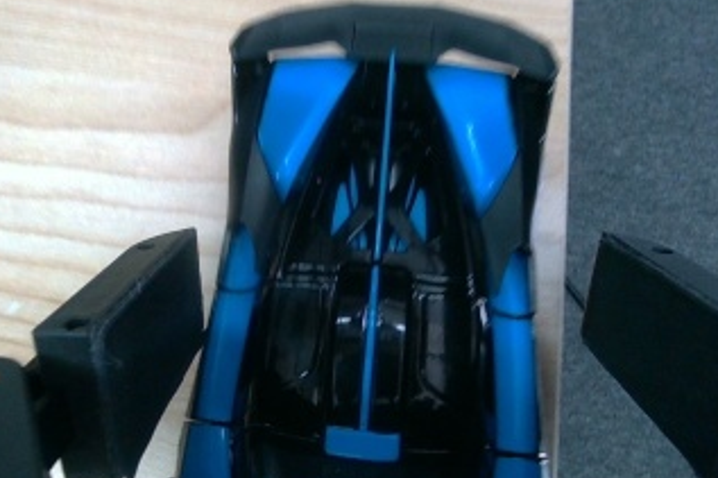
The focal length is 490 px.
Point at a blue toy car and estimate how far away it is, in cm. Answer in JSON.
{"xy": [365, 399], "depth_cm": 7.7}
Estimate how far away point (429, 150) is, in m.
0.087
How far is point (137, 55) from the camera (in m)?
0.146
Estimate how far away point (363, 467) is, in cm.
7.6
